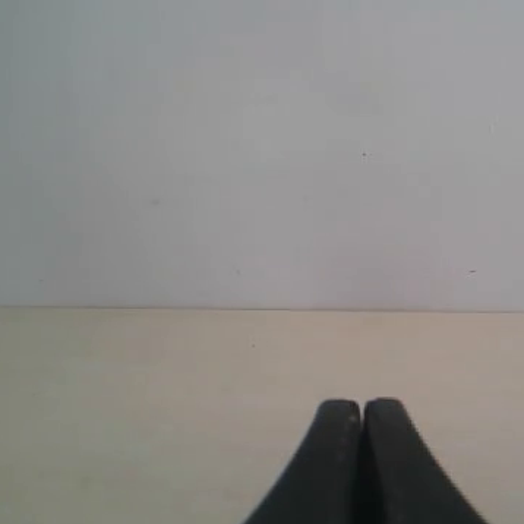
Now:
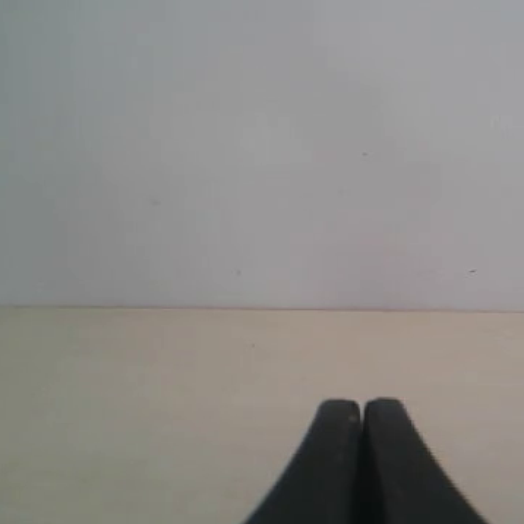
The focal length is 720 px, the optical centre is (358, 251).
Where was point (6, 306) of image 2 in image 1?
[6, 307]
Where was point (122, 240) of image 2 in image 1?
[121, 241]
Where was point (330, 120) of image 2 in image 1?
[329, 121]
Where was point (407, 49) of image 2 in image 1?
[406, 49]
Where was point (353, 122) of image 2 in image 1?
[352, 122]
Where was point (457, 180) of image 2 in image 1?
[456, 181]
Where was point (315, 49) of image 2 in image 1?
[314, 50]
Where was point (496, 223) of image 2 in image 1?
[495, 223]
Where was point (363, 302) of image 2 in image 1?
[363, 302]
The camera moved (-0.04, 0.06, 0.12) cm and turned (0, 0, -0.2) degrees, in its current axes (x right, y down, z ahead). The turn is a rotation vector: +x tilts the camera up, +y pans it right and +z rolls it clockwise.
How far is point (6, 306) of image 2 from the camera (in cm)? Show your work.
Match in image 1: (6, 307)
Lens distortion: small
With the camera's turn undone = (6, 307) rotated by (0, 0, 0.2) degrees = (6, 306)
Shift in x = 6 − 6 = 0 px, too small to triangulate
Estimated depth ≈ 86.8 cm
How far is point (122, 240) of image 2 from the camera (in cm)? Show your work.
Match in image 1: (121, 241)
Lens distortion: small
With the camera's turn undone = (121, 241) rotated by (0, 0, 0.2) degrees = (121, 240)
Shift in x = 121 − 122 = -1 px, too small to triangulate
Estimated depth ≈ 78.2 cm
